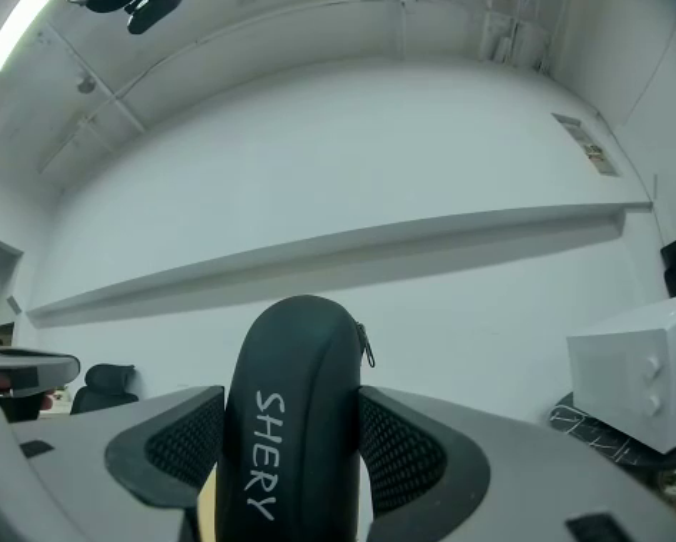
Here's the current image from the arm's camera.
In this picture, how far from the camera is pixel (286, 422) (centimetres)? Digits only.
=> 8
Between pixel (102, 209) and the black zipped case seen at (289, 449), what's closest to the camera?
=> black zipped case seen at (289, 449)
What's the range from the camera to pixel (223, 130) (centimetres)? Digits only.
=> 110
